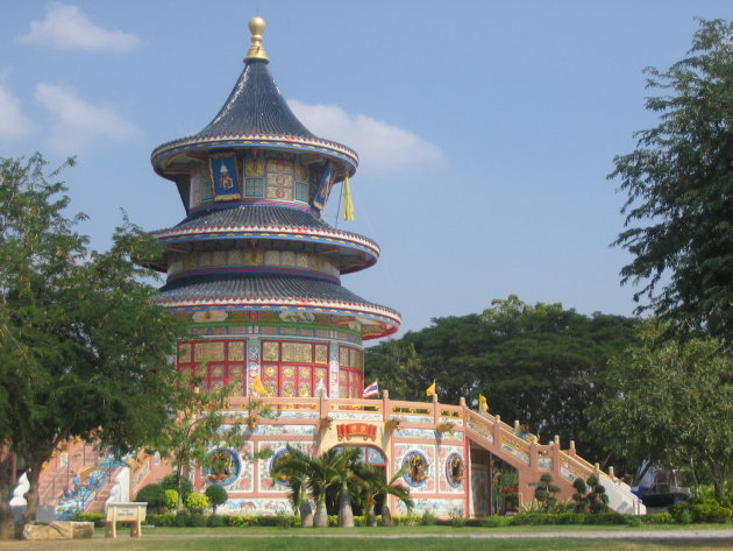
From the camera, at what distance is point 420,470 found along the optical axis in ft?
166

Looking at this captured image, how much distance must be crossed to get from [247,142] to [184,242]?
5.58 metres

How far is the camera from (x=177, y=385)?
121 feet

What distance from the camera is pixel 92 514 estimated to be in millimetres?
42500

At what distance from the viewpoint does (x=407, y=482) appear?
50.0m

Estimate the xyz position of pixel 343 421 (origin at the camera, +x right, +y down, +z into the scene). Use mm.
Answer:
(-925, 5930, 49438)

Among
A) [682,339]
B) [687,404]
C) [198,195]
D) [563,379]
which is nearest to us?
[682,339]

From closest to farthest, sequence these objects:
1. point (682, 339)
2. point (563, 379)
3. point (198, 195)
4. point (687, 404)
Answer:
point (682, 339)
point (687, 404)
point (198, 195)
point (563, 379)

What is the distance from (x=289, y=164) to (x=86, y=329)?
2780 centimetres

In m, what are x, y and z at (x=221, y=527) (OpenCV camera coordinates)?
(-5.14, 8.91, 43.00)

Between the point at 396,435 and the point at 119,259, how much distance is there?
19365 mm

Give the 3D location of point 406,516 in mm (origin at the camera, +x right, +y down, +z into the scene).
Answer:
(1548, 9286, 46750)

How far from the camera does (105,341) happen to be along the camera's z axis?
32.5 metres

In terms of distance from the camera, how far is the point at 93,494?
148 ft

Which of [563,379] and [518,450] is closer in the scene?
[518,450]

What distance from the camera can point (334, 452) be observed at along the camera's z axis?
41.3 m

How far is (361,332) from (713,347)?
60.1ft

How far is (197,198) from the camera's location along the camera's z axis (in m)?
60.3

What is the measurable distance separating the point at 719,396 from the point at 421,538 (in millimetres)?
20951

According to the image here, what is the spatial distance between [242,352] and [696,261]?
1170 inches

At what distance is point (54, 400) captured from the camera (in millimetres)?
30828

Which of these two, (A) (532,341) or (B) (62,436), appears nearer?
(B) (62,436)
